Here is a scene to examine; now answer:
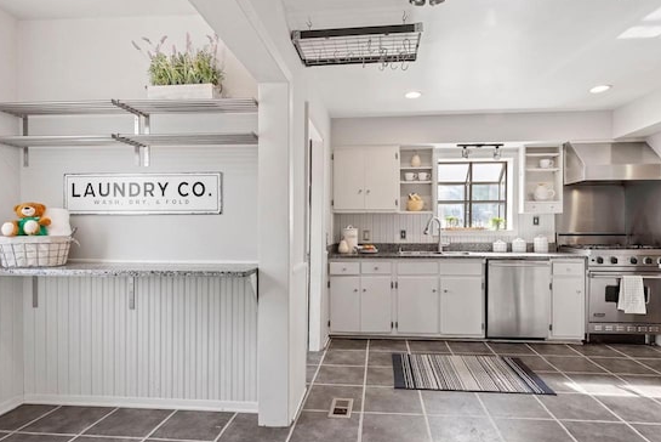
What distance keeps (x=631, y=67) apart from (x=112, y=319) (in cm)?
437

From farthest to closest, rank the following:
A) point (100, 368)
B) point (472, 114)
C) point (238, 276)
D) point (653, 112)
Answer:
point (472, 114) > point (653, 112) > point (100, 368) > point (238, 276)

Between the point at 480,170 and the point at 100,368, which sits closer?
the point at 100,368

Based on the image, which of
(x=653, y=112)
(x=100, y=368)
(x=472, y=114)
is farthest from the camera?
(x=472, y=114)

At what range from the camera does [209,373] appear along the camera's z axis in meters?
2.53

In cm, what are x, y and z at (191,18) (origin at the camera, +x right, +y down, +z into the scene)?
(-91, -133, 261)

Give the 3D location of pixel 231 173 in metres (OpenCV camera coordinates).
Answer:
(-0.65, -0.31, 2.56)

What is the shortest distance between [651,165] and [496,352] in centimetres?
259

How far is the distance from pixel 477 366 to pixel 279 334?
1946 mm

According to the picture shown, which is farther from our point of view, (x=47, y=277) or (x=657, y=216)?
(x=657, y=216)

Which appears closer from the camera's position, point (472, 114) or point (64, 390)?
point (64, 390)

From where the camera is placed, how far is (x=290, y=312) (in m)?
2.33

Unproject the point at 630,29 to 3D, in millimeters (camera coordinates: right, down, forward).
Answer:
(1986, -1264, 2442)

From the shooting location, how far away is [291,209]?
2338 mm

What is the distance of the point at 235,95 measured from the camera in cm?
258

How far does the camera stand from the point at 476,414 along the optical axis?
7.78ft

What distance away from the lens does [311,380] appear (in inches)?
118

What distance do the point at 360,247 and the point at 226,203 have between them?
227cm

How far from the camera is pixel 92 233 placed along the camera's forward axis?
264 centimetres

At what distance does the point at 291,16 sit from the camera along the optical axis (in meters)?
2.43

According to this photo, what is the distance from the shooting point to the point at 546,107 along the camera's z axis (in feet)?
13.4

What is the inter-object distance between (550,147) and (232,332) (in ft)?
13.6

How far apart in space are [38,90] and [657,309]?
18.8 ft
